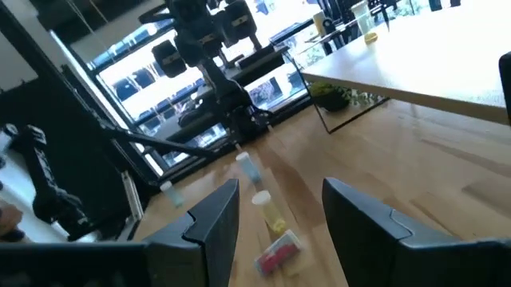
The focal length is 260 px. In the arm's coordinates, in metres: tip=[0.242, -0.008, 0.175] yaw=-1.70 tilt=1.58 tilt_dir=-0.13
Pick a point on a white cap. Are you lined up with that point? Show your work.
White cap: at (261, 198)
Where the gripper would land if it went straight down: below the picture
Gap right in the picture ≈ -0.076 m
Gap up in the picture ≈ 0.212 m
Picture right, in the arm's axes = (cos(yaw), sin(yaw)) = (cos(-1.70), sin(-1.70)) = (-0.129, -0.992)
Picture up, in the arm's axes = (-sin(yaw), cos(yaw)) = (0.992, -0.129)
Move = gap right × picture right + gap up × picture up = -0.076 × (-0.129, -0.992) + 0.212 × (0.992, -0.129) = (0.220, 0.048) m
New position = tip + move = (0.242, -0.008) + (0.220, 0.048) = (0.462, 0.040) m
Distance to move = √(0.220² + 0.048²) = 0.225 m
Lined up (within 0.02 m)? 0.225 ≥ 0.02, so no
